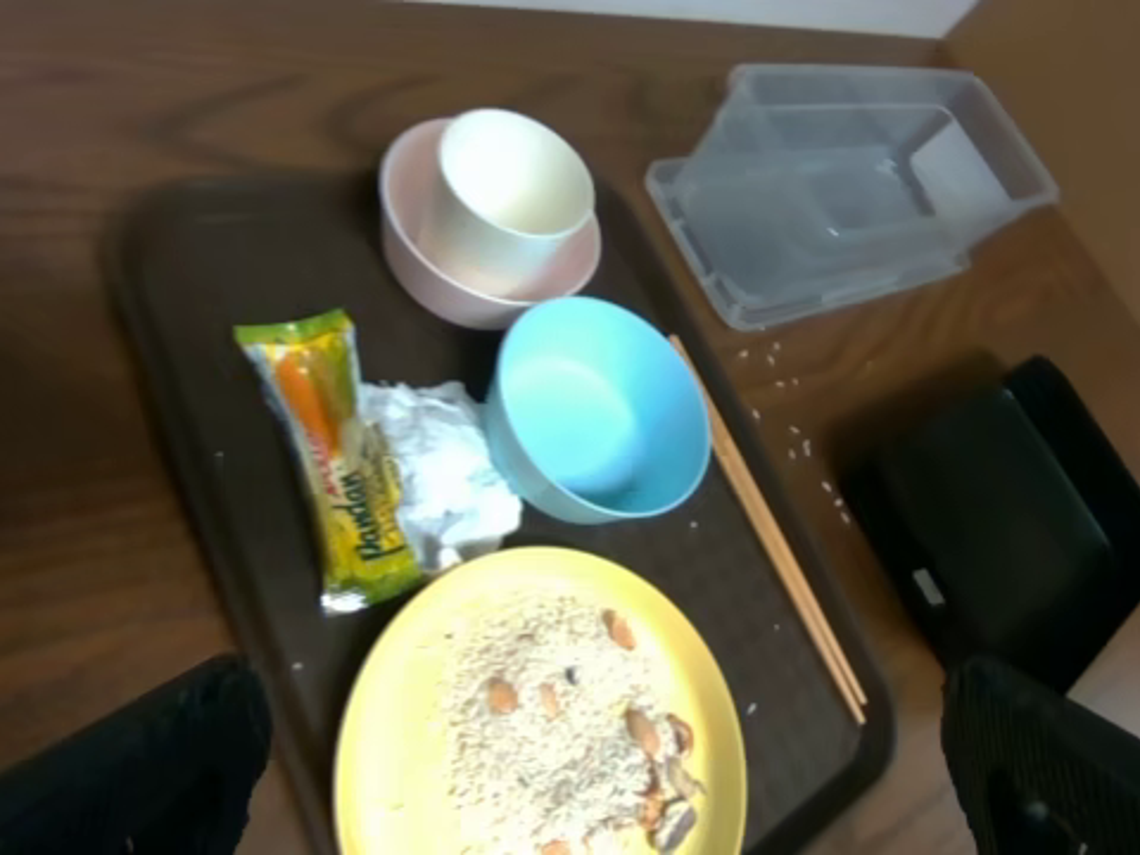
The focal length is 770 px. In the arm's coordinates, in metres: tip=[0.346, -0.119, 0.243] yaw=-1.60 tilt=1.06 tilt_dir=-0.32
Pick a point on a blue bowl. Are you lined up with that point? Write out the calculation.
Blue bowl: pixel (597, 419)
Spot straight below the gripper: (290, 816)
Error right in the image ≈ 0.120 m
Error up in the image ≈ 0.200 m
Image right, in the arm's axes = (cos(yaw), sin(yaw)) = (cos(-1.60), sin(-1.60)) = (-0.029, -1.000)
Image up, in the arm's axes = (-sin(yaw), cos(yaw)) = (1.000, -0.029)
Move = error right × image right + error up × image up = 0.120 × (-0.029, -1.000) + 0.200 × (1.000, -0.029) = (0.197, -0.126) m
New position = tip + move = (0.346, -0.119) + (0.197, -0.126) = (0.543, -0.245) m
Distance to move = √(0.197² + (-0.126)²) = 0.234 m
Lined up (within 0.02 m)? 0.234 ≥ 0.02, so no
